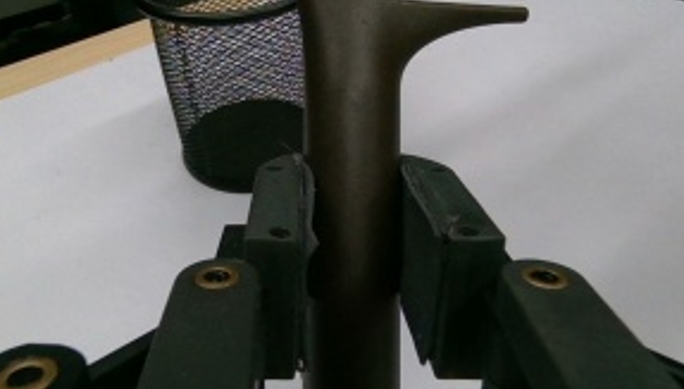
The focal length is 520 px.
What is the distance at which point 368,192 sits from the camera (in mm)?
88

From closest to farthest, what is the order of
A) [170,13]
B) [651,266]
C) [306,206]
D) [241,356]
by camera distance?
[241,356] → [306,206] → [170,13] → [651,266]

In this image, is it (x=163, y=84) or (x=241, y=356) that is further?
(x=163, y=84)

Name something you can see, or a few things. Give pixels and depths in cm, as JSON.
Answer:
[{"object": "cup", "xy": [229, 70], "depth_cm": 22.6}]

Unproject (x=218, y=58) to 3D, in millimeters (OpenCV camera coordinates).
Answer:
(-54, -59, 223)

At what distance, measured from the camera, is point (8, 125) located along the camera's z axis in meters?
0.326

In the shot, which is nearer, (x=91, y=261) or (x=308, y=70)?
(x=308, y=70)

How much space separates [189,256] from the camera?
24.1cm

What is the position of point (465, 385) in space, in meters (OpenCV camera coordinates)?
(0.046, 0.071, 0.193)

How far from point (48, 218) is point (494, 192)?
232 millimetres

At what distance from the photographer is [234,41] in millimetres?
218

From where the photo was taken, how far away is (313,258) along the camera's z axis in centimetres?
9.0

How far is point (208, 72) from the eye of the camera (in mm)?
228

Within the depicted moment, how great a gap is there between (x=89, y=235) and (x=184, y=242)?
50mm

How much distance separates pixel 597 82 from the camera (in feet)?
1.153

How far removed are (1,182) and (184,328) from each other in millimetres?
283

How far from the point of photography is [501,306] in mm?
72

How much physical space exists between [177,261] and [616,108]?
10.88 inches
